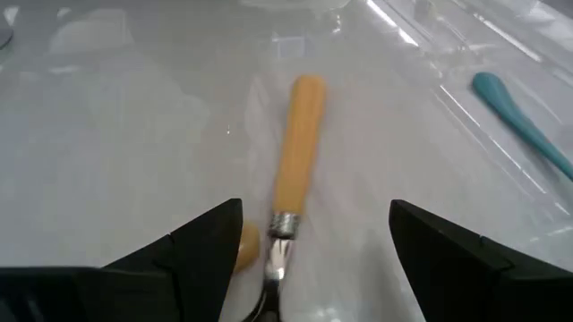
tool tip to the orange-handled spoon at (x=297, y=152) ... 3 centimetres
